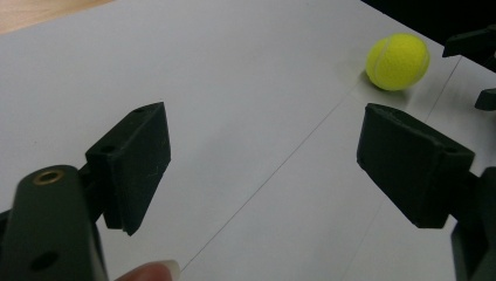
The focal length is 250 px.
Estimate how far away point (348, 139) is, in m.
0.271
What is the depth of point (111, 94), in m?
0.243
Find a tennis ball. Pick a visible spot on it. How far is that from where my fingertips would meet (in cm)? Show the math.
Where the fingertips would meet: at (259, 129), depth ≈ 10.8 cm
Tennis ball: at (398, 57), depth ≈ 28.3 cm
Ahead = object depth − fingertip depth = 28.3 − 10.8 = 17.5 cm
Right of the fingertips ≈ 16.4 cm
Down from the fingertips ≈ -8.8 cm
Straight-line distance = √(ahead² + right² + down²) = √(17.5² + 16.4² + (-8.8)²) = 25.5 cm
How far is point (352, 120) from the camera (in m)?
0.290
